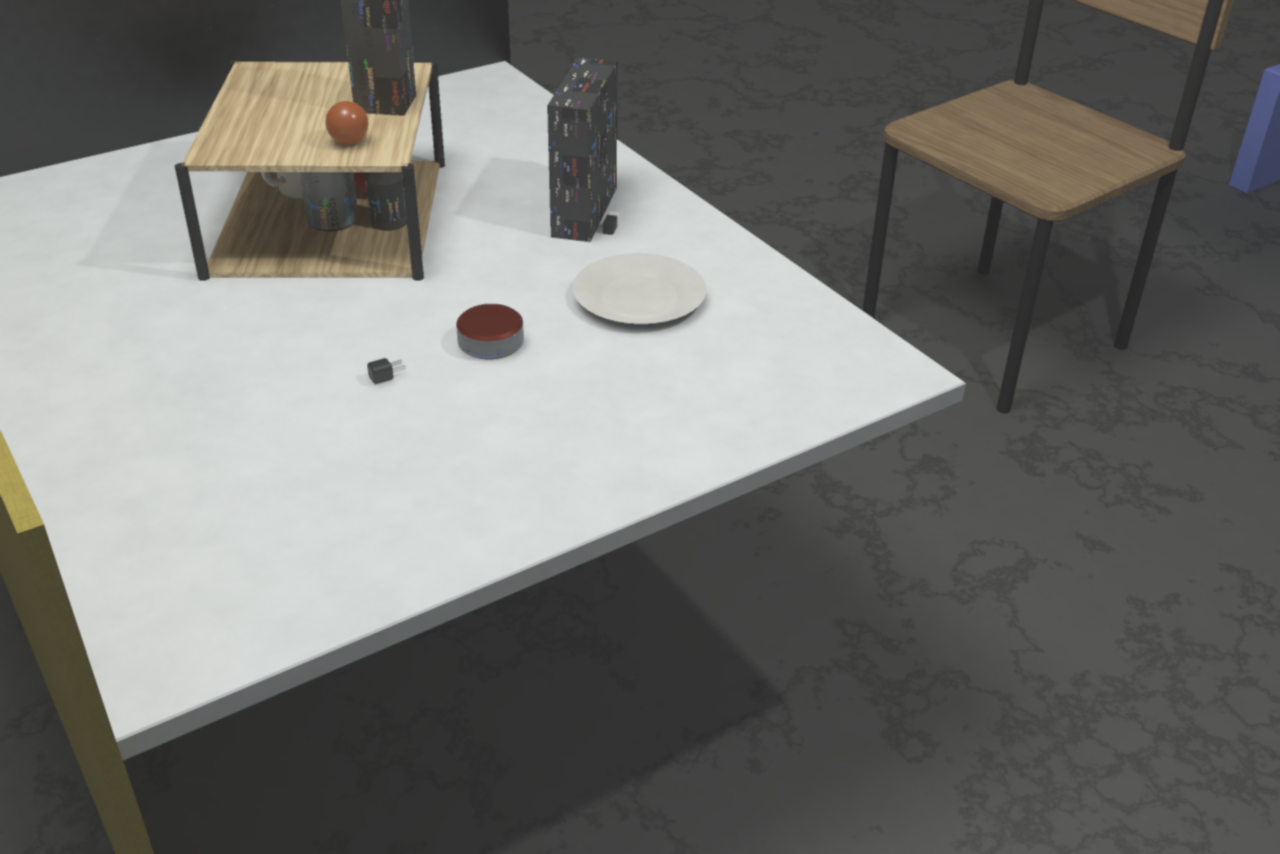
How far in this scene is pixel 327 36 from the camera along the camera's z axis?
2.256 metres

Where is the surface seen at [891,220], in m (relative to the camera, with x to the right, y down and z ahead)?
(0.615, -0.505, 3.321)

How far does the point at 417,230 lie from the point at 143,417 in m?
0.437

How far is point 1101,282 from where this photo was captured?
310.5 cm

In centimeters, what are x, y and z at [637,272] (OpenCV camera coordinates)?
(-0.3, -21.3, 187.6)

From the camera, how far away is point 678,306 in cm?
180.2

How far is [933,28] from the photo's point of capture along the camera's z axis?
4.331m

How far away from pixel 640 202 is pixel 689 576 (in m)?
0.654

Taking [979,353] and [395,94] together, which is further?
[979,353]

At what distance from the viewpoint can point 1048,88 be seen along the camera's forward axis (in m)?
3.971

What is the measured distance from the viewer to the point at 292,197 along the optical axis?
2025 millimetres

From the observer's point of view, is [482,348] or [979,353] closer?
[482,348]

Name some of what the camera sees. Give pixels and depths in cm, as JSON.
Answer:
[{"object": "charger", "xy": [383, 370], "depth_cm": 165.6}, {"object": "plug", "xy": [610, 223], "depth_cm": 195.9}]

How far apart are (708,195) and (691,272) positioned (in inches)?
62.77

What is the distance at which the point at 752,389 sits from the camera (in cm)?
167.1

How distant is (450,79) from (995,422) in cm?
123.0

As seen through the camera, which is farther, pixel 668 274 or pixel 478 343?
pixel 668 274

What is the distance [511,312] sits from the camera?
5.697 feet
